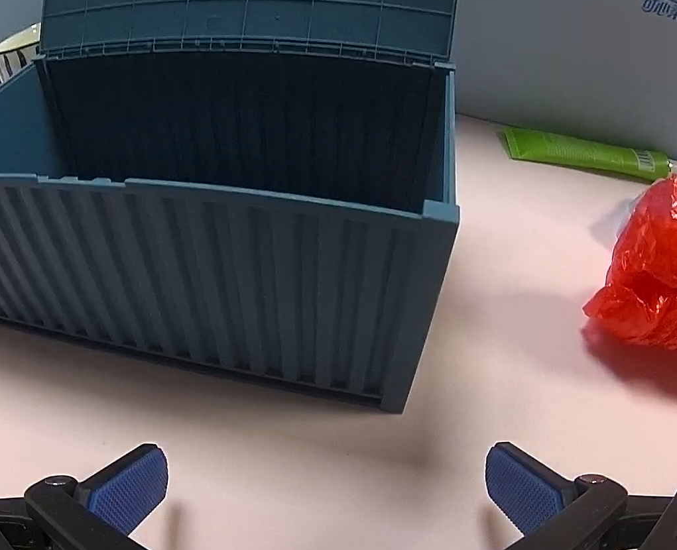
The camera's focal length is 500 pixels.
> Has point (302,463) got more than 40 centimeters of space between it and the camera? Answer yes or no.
no
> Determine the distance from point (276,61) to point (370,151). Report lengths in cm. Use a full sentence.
The real-world distance between point (276,61) and point (370,151) is approximately 6.0 centimeters.
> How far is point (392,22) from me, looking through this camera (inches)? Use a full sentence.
The depth of point (392,22) is 7.5 inches.
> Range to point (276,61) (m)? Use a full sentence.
The camera sees point (276,61) at a depth of 0.202 meters.
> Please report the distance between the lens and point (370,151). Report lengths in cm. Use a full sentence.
Point (370,151) is at a depth of 22.6 centimeters.
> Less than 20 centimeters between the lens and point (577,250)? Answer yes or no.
no
